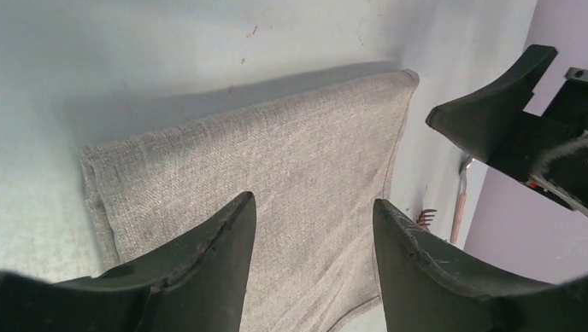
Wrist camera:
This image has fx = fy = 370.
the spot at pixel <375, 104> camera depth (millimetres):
290
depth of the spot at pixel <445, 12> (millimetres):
337
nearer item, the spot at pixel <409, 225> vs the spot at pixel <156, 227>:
spot at pixel <409, 225>
